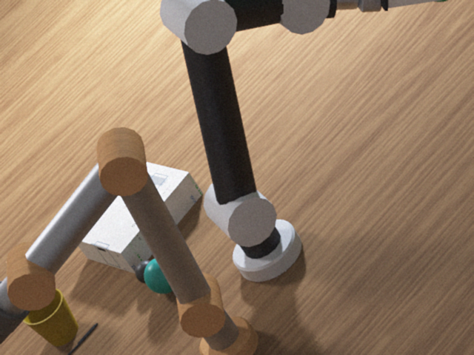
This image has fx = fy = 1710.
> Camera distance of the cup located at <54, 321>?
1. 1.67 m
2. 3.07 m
2
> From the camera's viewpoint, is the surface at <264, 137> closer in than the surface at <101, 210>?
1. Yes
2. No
2
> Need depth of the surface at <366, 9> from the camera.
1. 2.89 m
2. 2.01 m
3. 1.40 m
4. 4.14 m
1
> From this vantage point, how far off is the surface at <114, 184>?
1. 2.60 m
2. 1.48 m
1
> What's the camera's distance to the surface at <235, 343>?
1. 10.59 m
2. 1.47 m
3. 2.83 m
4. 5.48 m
3
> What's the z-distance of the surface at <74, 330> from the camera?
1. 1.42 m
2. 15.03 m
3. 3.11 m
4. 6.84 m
3
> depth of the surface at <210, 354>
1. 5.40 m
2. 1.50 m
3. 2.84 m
3
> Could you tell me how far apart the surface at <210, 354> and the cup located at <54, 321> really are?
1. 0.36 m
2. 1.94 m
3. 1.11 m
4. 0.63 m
1
